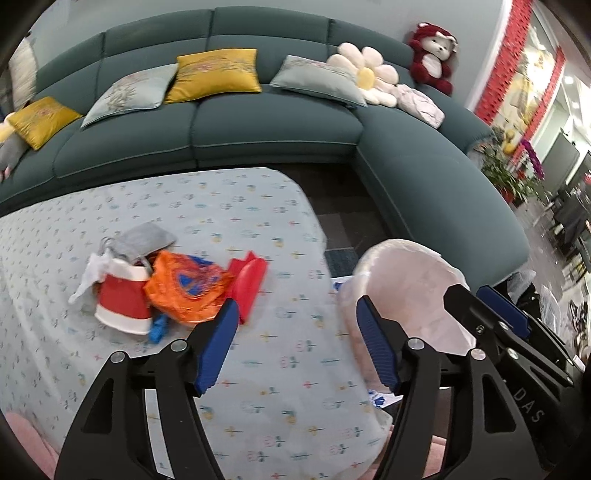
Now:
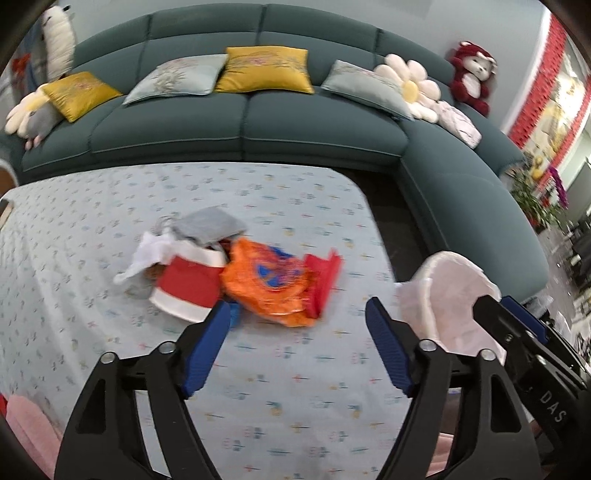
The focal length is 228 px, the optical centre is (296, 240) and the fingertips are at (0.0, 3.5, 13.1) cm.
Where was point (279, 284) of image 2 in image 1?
[199, 292]
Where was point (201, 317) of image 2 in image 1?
[138, 327]
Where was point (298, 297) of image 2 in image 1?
[214, 303]
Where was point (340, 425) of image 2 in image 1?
[275, 430]
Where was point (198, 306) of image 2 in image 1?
[131, 318]
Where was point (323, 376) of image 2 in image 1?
[252, 381]
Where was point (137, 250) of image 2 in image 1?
[85, 271]
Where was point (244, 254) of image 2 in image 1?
[166, 266]
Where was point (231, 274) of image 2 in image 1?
[153, 287]
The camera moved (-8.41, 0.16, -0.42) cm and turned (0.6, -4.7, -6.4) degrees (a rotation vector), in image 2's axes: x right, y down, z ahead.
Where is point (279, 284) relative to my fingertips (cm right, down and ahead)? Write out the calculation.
Match in image 1: (199, 292)
Lens distortion: too large to triangulate
Estimated depth ≈ 27.0 cm
Right of the camera = (x - centre x) × depth / focal length = (279 - 296) × 27.0 / 228 = -2.0 cm
Down from the camera = (y - centre y) × depth / focal length = (284 - 240) × 27.0 / 228 = 5.2 cm
From the fingertips = (right, down, depth) - fingertips = (-2.0, 5.2, 27.0) - (0.0, 3.5, 13.1) = (-2.0, 1.7, 13.9) cm
Would the fingertips close on that exact spot? no
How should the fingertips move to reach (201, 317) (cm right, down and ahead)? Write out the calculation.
Match in image 1: (138, 327)
Lens distortion: too large to triangulate
Estimated depth ≈ 22.9 cm
Right of the camera ≈ -10.6 cm
Down from the camera ≈ 8.7 cm
From the fingertips = (right, down, depth) - fingertips = (-10.6, 8.7, 22.9) - (0.0, 3.5, 13.1) = (-10.6, 5.2, 9.8) cm
Would the fingertips close on that exact spot? no
